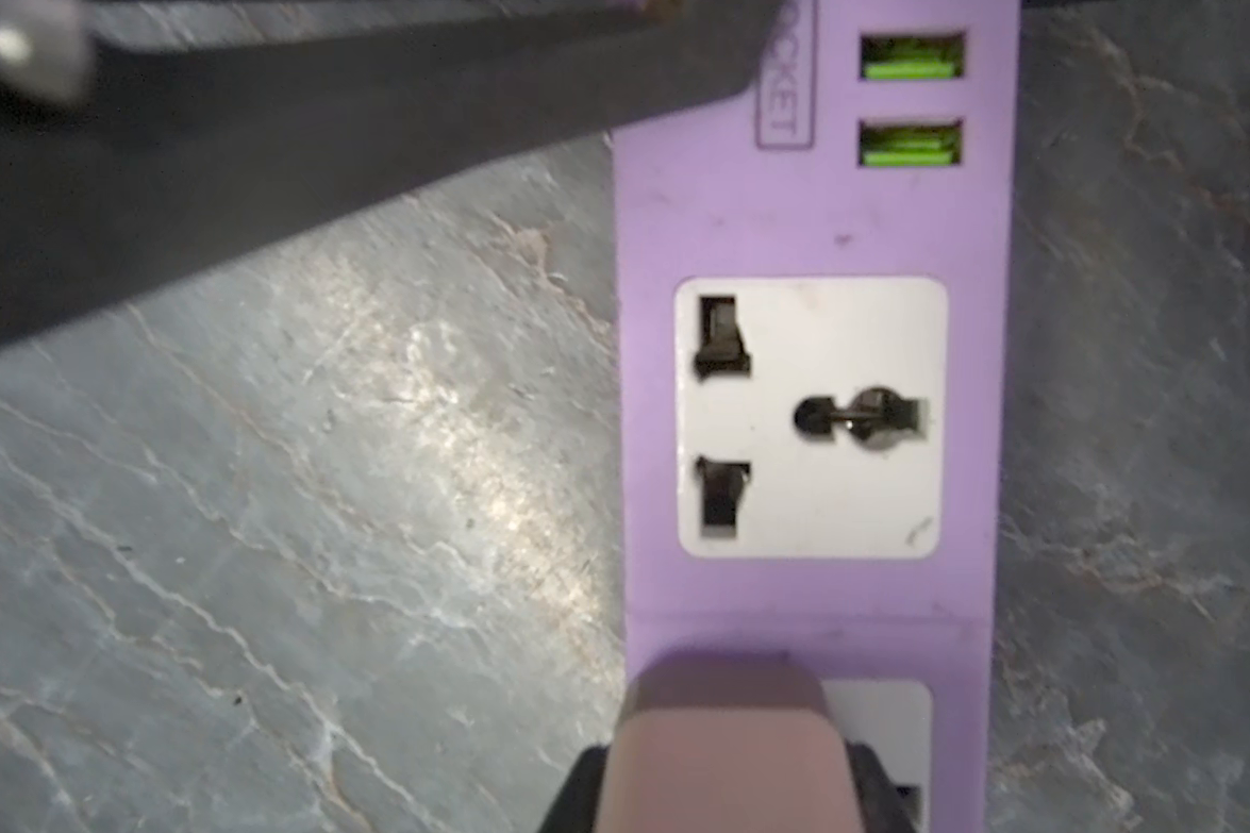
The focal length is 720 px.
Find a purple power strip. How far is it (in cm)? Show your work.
Position in the image: (747, 194)
Edges: (620, 324), (1002, 340)
Size in the image = sqrt((1002 - 620)^2 + (340 - 324)^2) = 382 px
Physical size ≈ 4.8 cm
Distance = focal length * physical size / size in the image = 720 * 4.8 / 382 = 9.0 cm
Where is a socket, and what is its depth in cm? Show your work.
Position in the image: (839, 490)
Edges: (810, 278), (810, 557)
Size in the image = 557 - 278 = 279 px
Physical size ≈ 3.4 cm
Distance = focal length * physical size / size in the image = 720 * 3.4 / 279 = 8.8 cm
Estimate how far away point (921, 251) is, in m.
0.088
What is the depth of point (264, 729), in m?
0.134
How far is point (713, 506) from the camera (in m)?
0.094
